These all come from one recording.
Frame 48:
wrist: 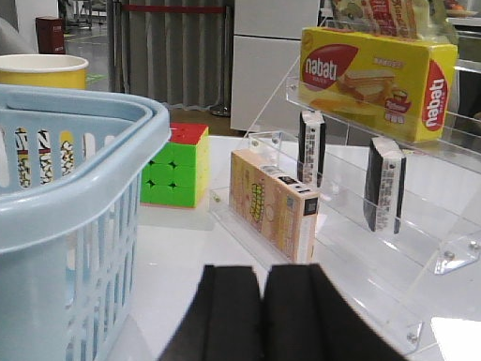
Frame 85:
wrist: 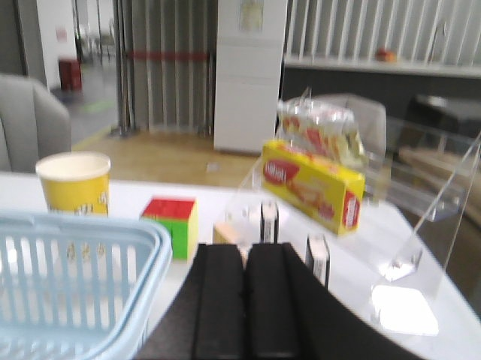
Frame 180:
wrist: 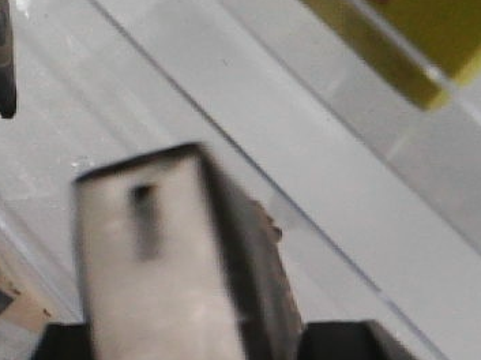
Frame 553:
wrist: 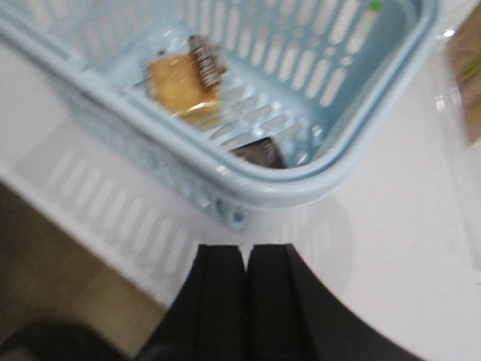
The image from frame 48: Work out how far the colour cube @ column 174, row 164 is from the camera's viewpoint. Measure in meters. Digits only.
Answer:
0.591
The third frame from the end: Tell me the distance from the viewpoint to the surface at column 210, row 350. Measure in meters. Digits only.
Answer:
0.071
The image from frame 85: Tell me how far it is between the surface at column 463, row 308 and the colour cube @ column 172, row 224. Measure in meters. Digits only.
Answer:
0.506
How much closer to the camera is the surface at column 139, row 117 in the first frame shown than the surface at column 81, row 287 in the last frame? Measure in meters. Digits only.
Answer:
0.724
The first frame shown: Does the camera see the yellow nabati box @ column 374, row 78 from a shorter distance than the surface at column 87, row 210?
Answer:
no
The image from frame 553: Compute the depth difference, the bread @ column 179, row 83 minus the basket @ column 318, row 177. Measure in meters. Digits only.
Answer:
0.181
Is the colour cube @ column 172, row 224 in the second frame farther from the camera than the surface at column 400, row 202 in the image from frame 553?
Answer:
yes
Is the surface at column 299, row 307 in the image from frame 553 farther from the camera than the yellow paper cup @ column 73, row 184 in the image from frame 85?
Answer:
no
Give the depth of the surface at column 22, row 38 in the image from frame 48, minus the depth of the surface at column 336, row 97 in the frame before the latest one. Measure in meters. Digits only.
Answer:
1.537
